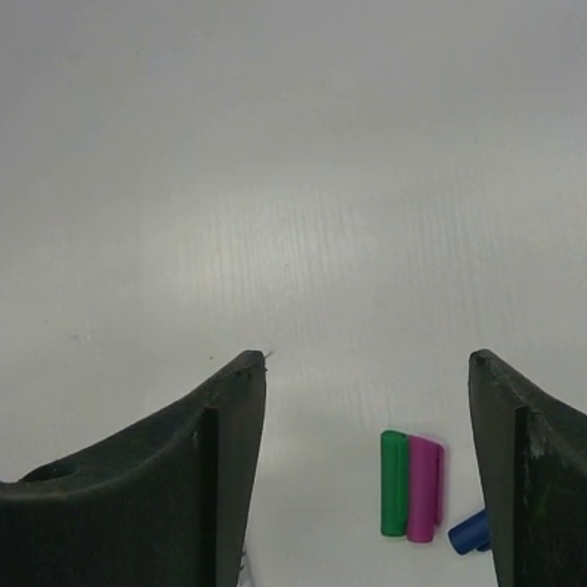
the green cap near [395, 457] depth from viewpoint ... 238 millimeters
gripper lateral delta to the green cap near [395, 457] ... 11 millimeters right
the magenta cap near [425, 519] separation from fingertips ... 110 millimeters
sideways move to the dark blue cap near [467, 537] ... 39 millimeters right
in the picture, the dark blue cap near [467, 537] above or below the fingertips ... below
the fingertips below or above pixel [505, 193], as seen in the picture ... below
